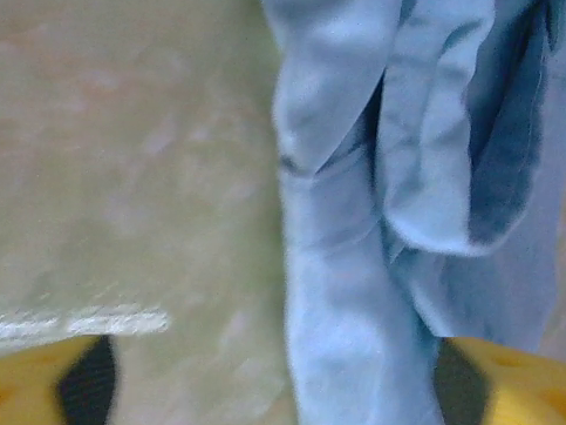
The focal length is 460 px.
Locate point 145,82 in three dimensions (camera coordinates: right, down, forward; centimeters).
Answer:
(-4.2, -4.0, 13.8)

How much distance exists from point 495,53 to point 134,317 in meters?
0.185

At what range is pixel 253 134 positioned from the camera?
0.552 feet

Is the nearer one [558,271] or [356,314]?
[356,314]

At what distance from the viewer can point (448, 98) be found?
0.478 feet

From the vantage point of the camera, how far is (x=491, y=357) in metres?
0.082

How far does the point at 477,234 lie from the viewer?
0.157 meters

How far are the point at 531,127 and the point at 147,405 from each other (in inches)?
7.22

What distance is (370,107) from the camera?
0.163 meters

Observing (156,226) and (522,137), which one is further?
(522,137)

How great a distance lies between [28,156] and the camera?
0.123m

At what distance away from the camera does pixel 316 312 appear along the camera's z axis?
0.176m

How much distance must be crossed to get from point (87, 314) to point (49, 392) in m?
0.081

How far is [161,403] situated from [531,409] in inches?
5.59

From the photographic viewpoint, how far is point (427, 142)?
150 mm

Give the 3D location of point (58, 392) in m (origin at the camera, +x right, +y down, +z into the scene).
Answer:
(-0.035, 0.028, 0.073)

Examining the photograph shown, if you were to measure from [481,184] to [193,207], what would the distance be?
0.376 feet

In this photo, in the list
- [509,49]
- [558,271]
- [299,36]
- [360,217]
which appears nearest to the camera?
[299,36]

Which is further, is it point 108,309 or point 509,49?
point 509,49

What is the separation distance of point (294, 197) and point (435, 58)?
64mm

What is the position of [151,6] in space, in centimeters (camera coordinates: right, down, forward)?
(-3.9, -6.1, 13.2)

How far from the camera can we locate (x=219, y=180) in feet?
0.539

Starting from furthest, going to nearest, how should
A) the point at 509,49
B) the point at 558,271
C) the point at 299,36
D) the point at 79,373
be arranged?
the point at 558,271
the point at 509,49
the point at 299,36
the point at 79,373
